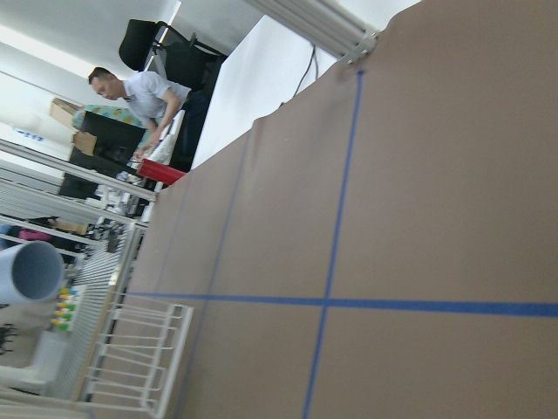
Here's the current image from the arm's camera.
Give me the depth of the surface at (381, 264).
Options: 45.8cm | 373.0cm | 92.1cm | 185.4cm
45.8cm

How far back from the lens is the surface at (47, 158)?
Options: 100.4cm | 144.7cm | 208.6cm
144.7cm

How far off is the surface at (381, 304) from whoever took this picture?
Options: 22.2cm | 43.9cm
43.9cm

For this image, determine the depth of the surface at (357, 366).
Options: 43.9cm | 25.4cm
43.9cm

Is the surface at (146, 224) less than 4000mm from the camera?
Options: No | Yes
Yes

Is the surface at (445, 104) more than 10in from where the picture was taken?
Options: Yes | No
Yes

